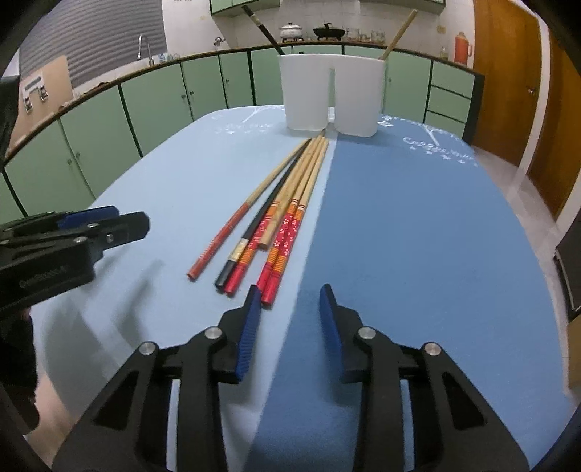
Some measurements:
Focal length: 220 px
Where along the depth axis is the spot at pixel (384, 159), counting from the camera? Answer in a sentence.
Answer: The estimated depth of the spot at pixel (384, 159) from the camera is 0.25m.
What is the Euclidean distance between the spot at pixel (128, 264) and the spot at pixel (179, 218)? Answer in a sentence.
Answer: distance from the spot at pixel (128, 264) to the spot at pixel (179, 218) is roughly 0.07m
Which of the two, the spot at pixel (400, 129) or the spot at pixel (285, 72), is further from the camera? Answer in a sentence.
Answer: Comparing the spot at pixel (285, 72) and the spot at pixel (400, 129), the more distant object is the spot at pixel (400, 129).
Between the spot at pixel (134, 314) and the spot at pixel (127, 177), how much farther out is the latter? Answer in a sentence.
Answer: From the camera, the spot at pixel (127, 177) is more distant than the spot at pixel (134, 314) by 0.15m.
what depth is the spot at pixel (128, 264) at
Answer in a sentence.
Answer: The spot at pixel (128, 264) has a depth from the camera of 0.15m.
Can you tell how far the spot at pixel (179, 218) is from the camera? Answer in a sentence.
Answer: Measured from the camera, the spot at pixel (179, 218) is 0.19m away.
